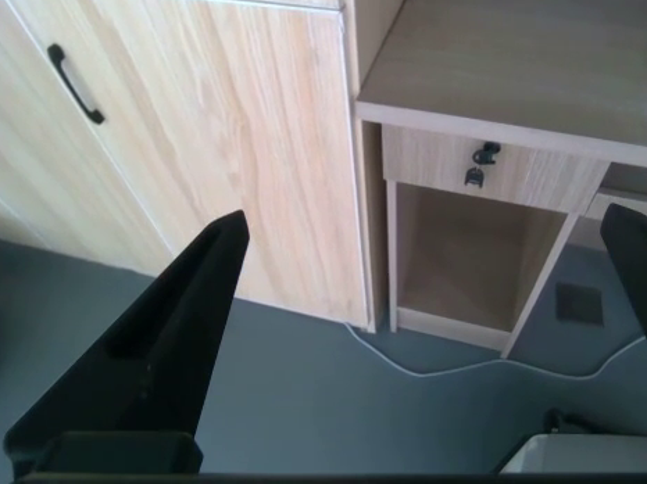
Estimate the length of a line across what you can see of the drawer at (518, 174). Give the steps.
Actual size ~ 29.2 cm
Edge pixels: (383, 151), (595, 188)
Apparent size = sqrt((595 - 383)**2 + (188 - 151)**2) = 215 px
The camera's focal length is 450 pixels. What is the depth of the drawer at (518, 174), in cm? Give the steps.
Depth = focal length * actual size / apparent size = 450 * 29.2 / 215 = 61.1 cm
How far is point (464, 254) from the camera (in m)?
1.134
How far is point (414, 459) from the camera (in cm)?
97.9
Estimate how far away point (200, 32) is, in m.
0.544
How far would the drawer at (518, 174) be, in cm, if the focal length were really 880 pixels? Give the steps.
Depth = focal length * actual size / apparent size = 880 * 29.2 / 215 = 119.5 cm
